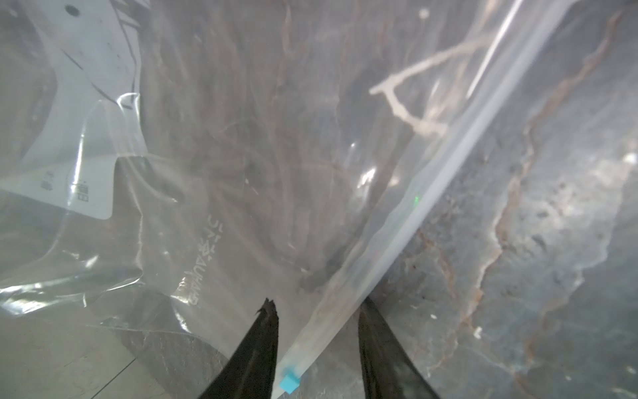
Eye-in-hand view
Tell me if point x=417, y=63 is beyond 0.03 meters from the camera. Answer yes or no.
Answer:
Yes.
